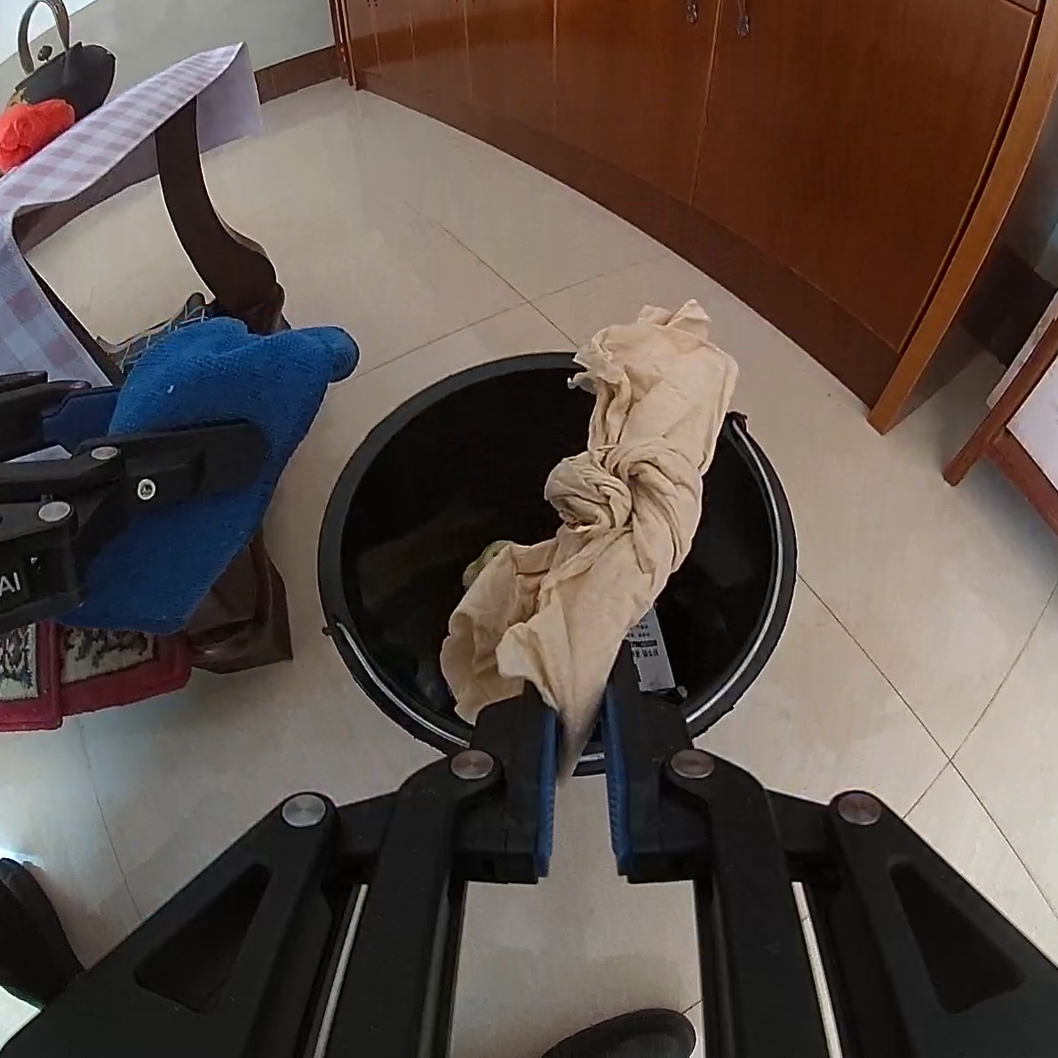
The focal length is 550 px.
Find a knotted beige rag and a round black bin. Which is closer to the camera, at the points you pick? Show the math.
Knotted beige rag: pixel (550, 610), depth ≈ 10.7 cm
Round black bin: pixel (446, 478), depth ≈ 34.9 cm
Comparison: 10.7 < 34.9
Answer: knotted beige rag
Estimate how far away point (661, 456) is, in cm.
13.6
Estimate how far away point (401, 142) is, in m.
1.136
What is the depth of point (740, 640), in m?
0.252
